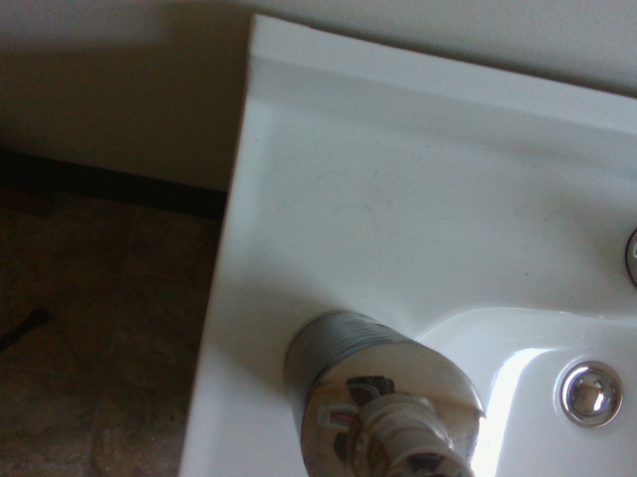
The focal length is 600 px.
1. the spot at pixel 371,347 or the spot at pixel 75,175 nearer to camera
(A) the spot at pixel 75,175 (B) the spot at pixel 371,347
B
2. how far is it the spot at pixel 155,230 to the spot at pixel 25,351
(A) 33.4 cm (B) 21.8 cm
A
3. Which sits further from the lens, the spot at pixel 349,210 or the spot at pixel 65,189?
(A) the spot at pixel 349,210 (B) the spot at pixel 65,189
B
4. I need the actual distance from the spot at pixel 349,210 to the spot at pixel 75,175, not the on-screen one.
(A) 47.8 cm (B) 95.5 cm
B
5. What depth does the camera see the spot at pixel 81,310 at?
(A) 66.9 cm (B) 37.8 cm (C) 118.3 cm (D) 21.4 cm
C
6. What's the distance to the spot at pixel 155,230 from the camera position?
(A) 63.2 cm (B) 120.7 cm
B
